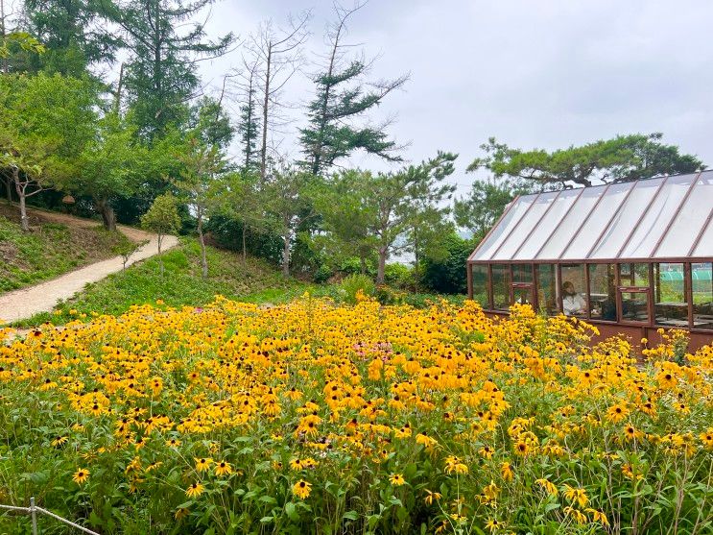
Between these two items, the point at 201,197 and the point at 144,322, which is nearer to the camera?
the point at 144,322

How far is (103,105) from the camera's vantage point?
22484mm

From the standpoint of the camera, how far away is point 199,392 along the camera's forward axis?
3508 mm

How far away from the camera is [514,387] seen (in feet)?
12.2

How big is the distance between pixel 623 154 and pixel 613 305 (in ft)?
41.4

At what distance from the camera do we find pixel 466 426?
9.11ft

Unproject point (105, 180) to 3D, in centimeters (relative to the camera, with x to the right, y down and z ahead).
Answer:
(-828, -288, 1695)

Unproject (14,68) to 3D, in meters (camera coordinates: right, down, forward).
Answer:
(-15.25, -8.87, 22.98)

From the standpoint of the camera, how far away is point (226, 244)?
69.9 ft

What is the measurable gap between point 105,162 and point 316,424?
1690cm

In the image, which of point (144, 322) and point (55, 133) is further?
point (55, 133)

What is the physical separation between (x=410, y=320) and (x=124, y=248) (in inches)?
432

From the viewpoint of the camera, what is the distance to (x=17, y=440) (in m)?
3.40

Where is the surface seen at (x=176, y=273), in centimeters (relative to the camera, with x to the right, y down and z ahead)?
(-563, 18, 1608)

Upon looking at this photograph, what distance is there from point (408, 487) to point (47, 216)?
19.3m

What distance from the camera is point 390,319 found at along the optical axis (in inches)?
226

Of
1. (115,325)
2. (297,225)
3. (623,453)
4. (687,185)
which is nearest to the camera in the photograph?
(623,453)

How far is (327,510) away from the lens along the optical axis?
247cm

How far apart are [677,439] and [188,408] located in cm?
265

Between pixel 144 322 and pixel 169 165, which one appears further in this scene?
pixel 169 165

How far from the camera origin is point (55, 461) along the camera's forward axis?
2.90 meters

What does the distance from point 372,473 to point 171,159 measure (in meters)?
21.6

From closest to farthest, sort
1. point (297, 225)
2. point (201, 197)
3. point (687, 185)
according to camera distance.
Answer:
point (687, 185) → point (201, 197) → point (297, 225)
